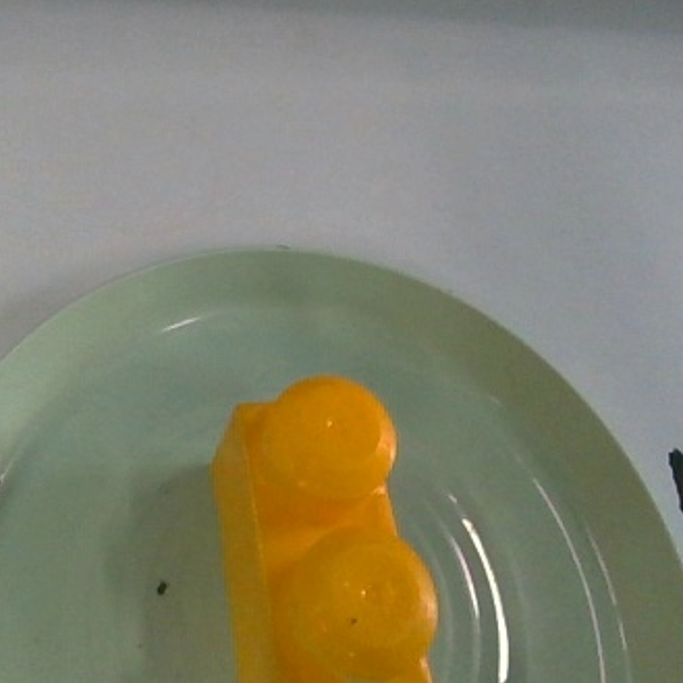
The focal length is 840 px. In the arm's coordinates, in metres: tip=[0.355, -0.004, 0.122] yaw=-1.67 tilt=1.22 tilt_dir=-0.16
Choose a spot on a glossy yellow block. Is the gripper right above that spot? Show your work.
Glossy yellow block: pixel (335, 607)
Where the gripper would land: (254, 637)
Error right in the picture ≈ 0.013 m
Error up in the picture ≈ 0.002 m
Picture right, in the arm's axes = (cos(yaw), sin(yaw)) = (cos(-1.67), sin(-1.67)) = (-0.099, -0.995)
Picture up, in the arm's axes = (-sin(yaw), cos(yaw)) = (0.995, -0.099)
Move = error right × picture right + error up × picture up = 0.013 × (-0.099, -0.995) + 0.002 × (0.995, -0.099) = (0.001, -0.013) m
Goal = tip + move = (0.355, -0.004) + (0.001, -0.013) = (0.356, -0.017) m
Length of the move = √(0.001² + (-0.013)²) = 0.013 m
Lined up (within 0.02 m)? 0.013 < 0.02, so yes
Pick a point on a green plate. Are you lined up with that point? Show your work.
Green plate: pixel (96, 646)
Where the gripper would land: (254, 637)
Error right in the picture ≈ -0.030 m
Error up in the picture ≈ 0.007 m
Picture right, in the arm's axes = (cos(yaw), sin(yaw)) = (cos(-1.67), sin(-1.67)) = (-0.099, -0.995)
Picture up, in the arm's axes = (-sin(yaw), cos(yaw)) = (0.995, -0.099)
Move = error right × picture right + error up × picture up = -0.030 × (-0.099, -0.995) + 0.007 × (0.995, -0.099) = (0.010, 0.029) m
Goal = tip + move = (0.355, -0.004) + (0.010, 0.029) = (0.365, 0.025) m
Length of the move = √(0.010² + 0.029²) = 0.031 m
Lined up (within 0.02 m)? 0.031 ≥ 0.02, so no
